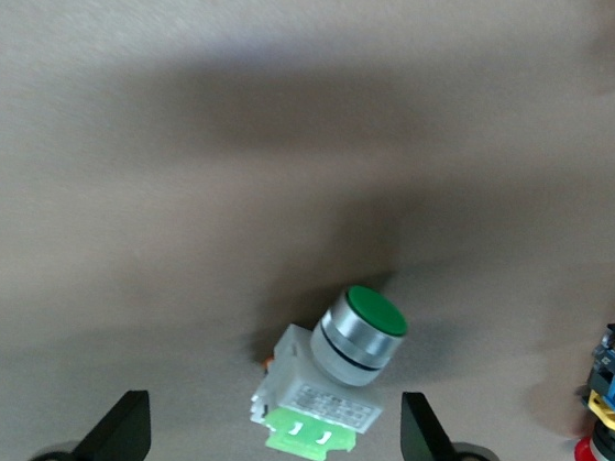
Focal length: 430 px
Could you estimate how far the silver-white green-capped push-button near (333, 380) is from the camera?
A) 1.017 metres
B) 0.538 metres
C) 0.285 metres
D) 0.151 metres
D
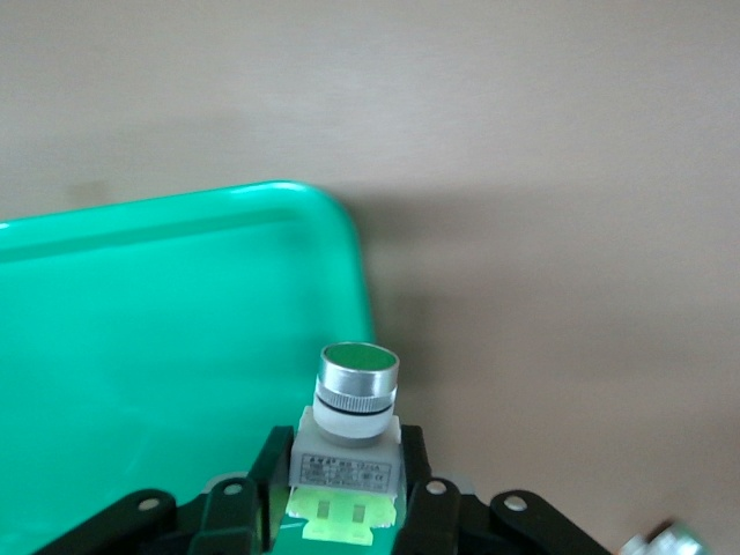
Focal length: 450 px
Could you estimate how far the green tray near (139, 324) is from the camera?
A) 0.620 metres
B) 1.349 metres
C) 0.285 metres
C
